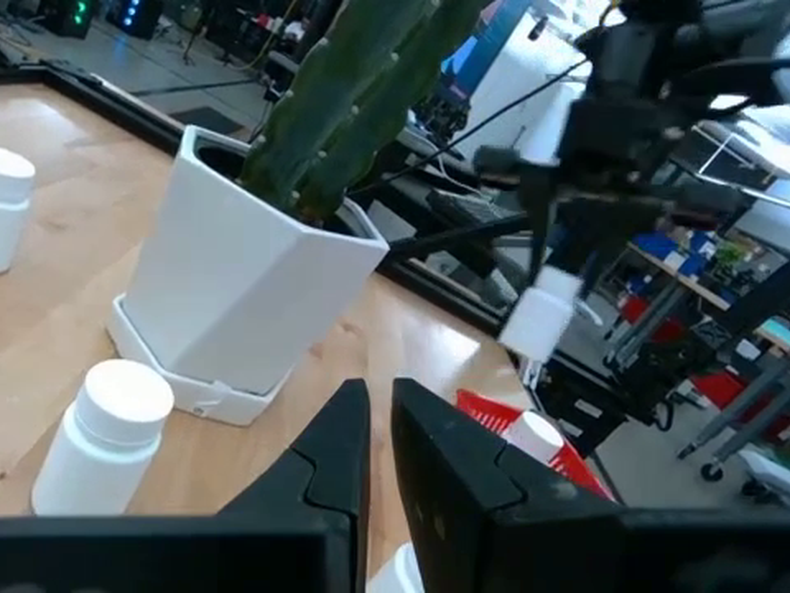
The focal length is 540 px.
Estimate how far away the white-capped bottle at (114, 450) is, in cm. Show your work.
Physical span ≈ 3.7 cm
Edges: (60, 427), (148, 464)
Span in the image = √((148 - 60)² + (464 - 427)²) = 95 px
Depth = focal length × physical span / span in the image = 540 × 3.7 / 95 = 21.0 cm
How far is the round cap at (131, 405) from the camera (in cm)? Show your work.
Physical span ≈ 3.4 cm
Edges: (83, 386), (166, 419)
Span in the image = √((166 - 83)² + (419 - 386)²) = 89 px
Depth = focal length × physical span / span in the image = 540 × 3.4 / 89 = 20.6 cm
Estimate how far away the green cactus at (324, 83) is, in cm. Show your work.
Physical span ≈ 3.4 cm
Edges: (301, 67), (354, 103)
Span in the image = √((354 - 301)² + (103 - 67)²) = 64 px
Depth = focal length × physical span / span in the image = 540 × 3.4 / 64 = 28.7 cm
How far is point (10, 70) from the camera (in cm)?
61.4
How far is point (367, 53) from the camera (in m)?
0.270
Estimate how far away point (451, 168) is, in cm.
126.9
